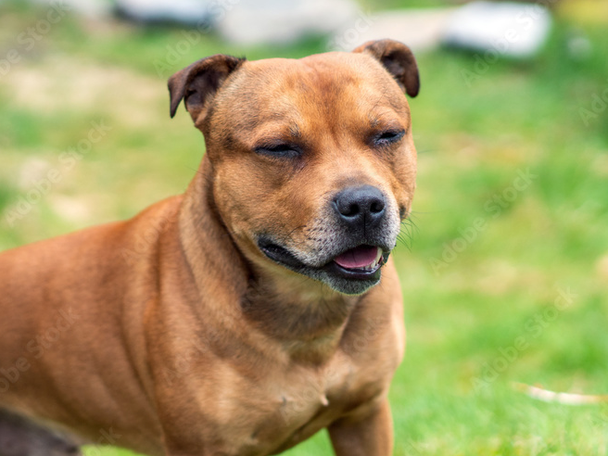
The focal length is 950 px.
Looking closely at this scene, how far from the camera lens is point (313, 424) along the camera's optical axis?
10.7 feet

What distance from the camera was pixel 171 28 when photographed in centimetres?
1077

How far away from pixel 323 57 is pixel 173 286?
3.06ft

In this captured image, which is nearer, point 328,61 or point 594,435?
point 328,61

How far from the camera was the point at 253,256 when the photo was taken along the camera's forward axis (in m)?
3.15

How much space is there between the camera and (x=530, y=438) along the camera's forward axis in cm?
398

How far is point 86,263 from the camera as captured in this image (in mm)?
3609

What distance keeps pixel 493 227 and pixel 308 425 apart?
4566mm

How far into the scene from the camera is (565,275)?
271 inches

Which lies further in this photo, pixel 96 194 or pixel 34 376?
pixel 96 194

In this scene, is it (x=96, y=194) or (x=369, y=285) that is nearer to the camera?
(x=369, y=285)

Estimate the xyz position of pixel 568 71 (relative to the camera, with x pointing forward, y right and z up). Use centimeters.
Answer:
(940, 260, 154)

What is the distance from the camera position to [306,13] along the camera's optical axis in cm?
1037

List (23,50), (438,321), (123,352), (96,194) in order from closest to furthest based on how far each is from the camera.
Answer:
(123,352) < (438,321) < (96,194) < (23,50)

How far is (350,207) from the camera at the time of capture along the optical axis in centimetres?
282

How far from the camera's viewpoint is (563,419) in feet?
13.8

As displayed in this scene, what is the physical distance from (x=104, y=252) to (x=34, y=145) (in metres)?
5.05

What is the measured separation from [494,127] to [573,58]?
1.22 metres

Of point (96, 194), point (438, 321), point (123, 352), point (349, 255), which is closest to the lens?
point (349, 255)

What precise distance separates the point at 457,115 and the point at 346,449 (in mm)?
6107

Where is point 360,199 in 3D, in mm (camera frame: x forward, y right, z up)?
(2810, 166, 84)

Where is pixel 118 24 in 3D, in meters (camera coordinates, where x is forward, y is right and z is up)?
(10.83, -2.15, 2.36)

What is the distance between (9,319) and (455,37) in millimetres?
7335
